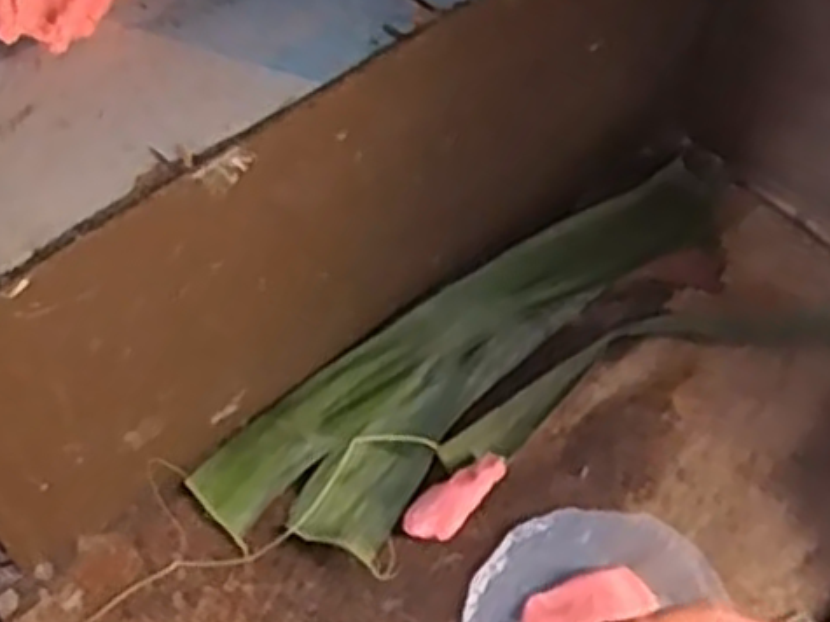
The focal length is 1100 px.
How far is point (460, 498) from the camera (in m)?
0.61
